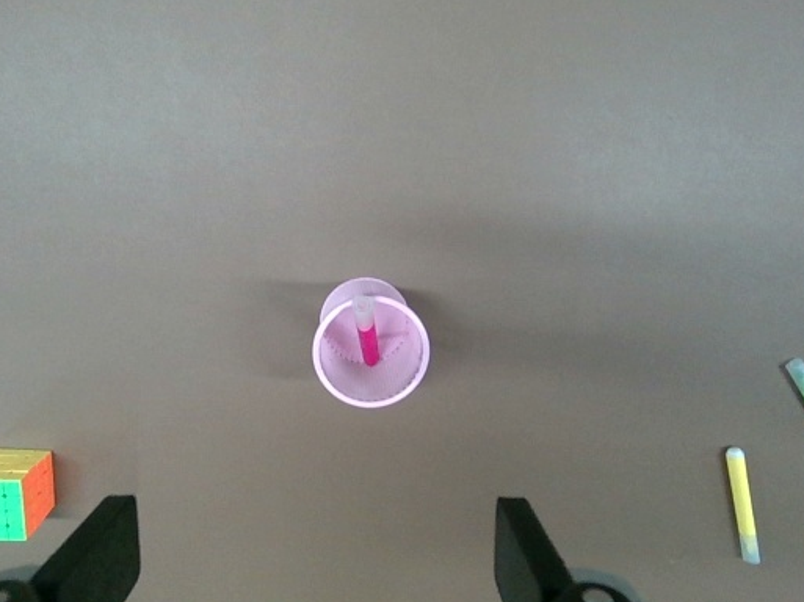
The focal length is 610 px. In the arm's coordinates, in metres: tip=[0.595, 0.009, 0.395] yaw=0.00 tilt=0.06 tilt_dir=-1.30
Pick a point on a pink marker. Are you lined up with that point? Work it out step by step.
Pink marker: pixel (365, 337)
Where the gripper would land: (337, 308)
Error right in the image ≈ 0.023 m
Error up in the image ≈ -0.015 m
Image right, in the arm's axes = (cos(yaw), sin(yaw)) = (cos(0.00), sin(0.00)) = (1.000, 0.000)
Image up, in the arm's axes = (-sin(yaw), cos(yaw)) = (0.000, 1.000)
Move = error right · image right + error up · image up = 0.023 · (1.000, 0.000) + (-0.015) · (0.000, 1.000) = (0.023, -0.015) m
New position = tip + move = (0.595, 0.009) + (0.023, -0.015) = (0.618, -0.006) m
Distance to move = √(0.023² + (-0.015)²) = 0.027 m
Lined up (within 0.02 m)? 0.027 ≥ 0.02, so no
